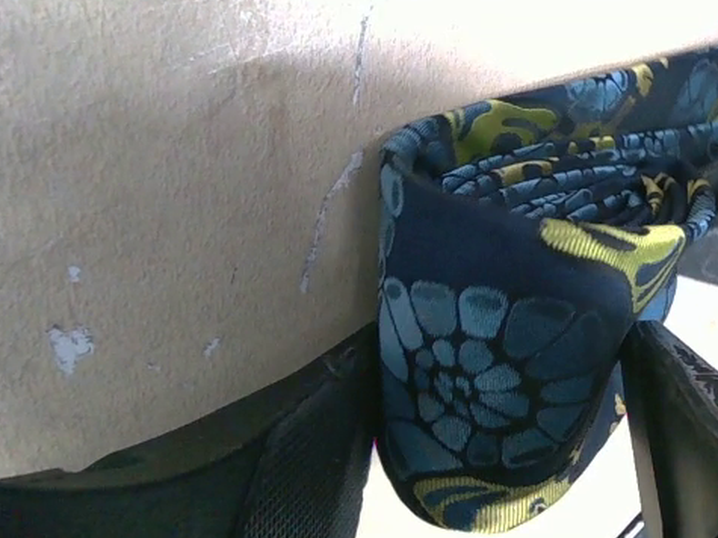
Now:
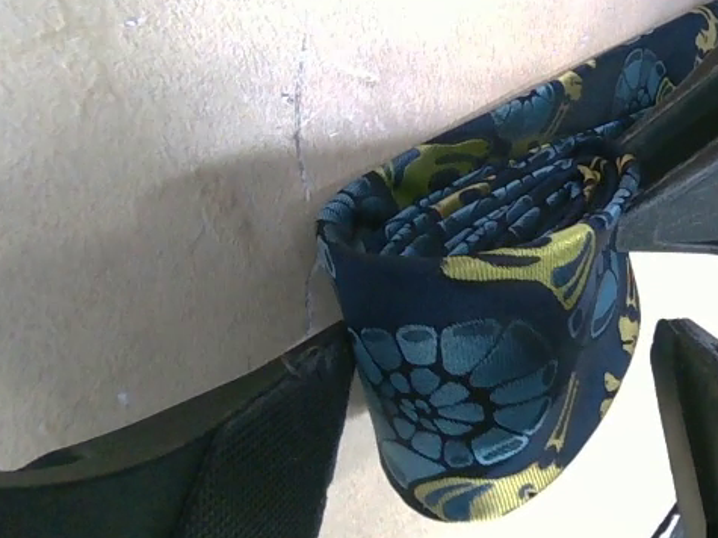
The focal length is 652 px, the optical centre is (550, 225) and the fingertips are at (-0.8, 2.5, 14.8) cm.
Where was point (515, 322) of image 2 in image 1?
[589, 312]
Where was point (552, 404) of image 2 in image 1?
[586, 412]
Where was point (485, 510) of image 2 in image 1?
[492, 521]
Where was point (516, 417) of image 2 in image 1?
[555, 420]
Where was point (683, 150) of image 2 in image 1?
out of view
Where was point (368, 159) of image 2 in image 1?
[428, 99]
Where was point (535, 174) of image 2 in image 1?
[596, 170]
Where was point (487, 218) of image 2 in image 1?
[545, 200]
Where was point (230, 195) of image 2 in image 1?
[277, 97]
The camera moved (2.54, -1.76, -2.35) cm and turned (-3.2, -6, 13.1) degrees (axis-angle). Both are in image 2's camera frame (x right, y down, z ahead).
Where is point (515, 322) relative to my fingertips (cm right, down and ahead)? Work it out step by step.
Same point in image 1: (589, 312)
Lens distortion: small
Without the rotation = (589, 312) rotated by (3.2, 6, -13.1) degrees = (672, 257)
Disparity in x = 672 - 515 = 157 px
Pixels from centre = 672 - 550 = 122 px
Depth = (focal length * move right - pixels from centre * move ahead) / disparity = (652 * 2.54 - 122 * (-2.35)) / 157 = (1656.08 - (-286.7)) / 157 = 1942.78 / 157 = 12.4 cm
Right of the camera = (x - centre x) * depth / focal length = (515 - 550) * 12.4 / 652 = -0.7 cm
Down from the camera = (y - centre y) * depth / focal length = (322 - 225) * 12.4 / 652 = 1.8 cm
Offset = (right, down, depth) - fingertips = (-0.7, 1.8, 12.4) - (-0.8, 2.5, 14.8) = (0.1, -0.7, -2.4) cm
Is that point where the fingertips would close? no
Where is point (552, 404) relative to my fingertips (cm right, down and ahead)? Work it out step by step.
Same point in image 1: (586, 412)
Lens distortion: small
Without the rotation = (586, 412) rotated by (3.2, 6, -13.1) degrees = (691, 355)
Disparity in x = 691 - 552 = 139 px
Pixels from centre = 691 - 550 = 141 px
Depth = (focal length * move right - pixels from centre * move ahead) / disparity = (652 * 2.54 - 141 * (-2.35)) / 139 = (1656.08 - (-331.35)) / 139 = 1987.43 / 139 = 14.3 cm
Right of the camera = (x - centre x) * depth / focal length = (552 - 550) * 14.3 / 652 = 0.0 cm
Down from the camera = (y - centre y) * depth / focal length = (404 - 225) * 14.3 / 652 = 3.9 cm
Offset = (right, down, depth) - fingertips = (0.0, 3.9, 14.3) - (-0.8, 2.5, 14.8) = (0.8, 1.4, -0.5) cm
Is that point where the fingertips would close? yes
